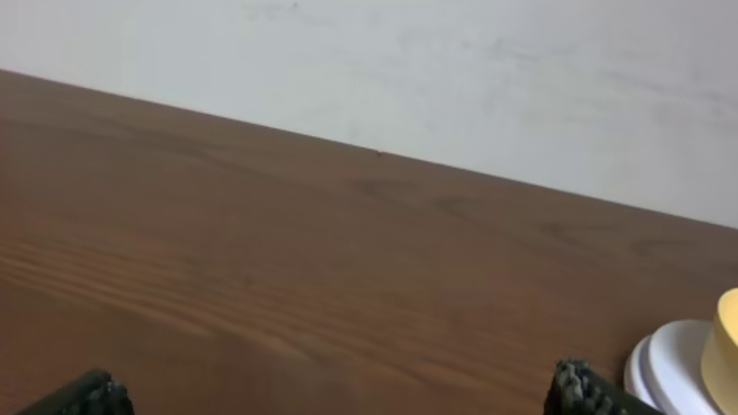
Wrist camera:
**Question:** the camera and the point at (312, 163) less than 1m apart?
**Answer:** Yes.

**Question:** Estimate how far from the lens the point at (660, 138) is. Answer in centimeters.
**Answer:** Its depth is about 58.9cm.

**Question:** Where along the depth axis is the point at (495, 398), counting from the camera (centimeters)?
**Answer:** Maybe 32.1cm.

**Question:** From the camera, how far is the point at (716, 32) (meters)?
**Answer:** Estimated at 0.531m.

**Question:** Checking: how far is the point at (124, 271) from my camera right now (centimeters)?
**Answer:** The depth is 35.2cm.

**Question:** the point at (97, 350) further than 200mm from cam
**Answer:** Yes.

